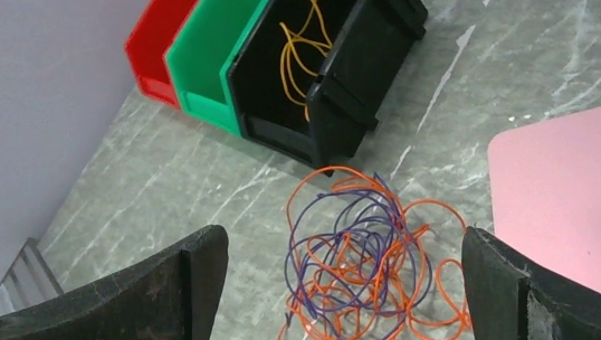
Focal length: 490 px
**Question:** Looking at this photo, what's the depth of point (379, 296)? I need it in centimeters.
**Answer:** 32.4 centimetres

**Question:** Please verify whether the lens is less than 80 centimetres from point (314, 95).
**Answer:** Yes

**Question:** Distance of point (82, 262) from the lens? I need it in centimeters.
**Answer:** 63.0 centimetres

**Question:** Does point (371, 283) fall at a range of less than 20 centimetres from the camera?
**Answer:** No

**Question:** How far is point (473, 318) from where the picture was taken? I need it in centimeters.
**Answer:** 12.7 centimetres

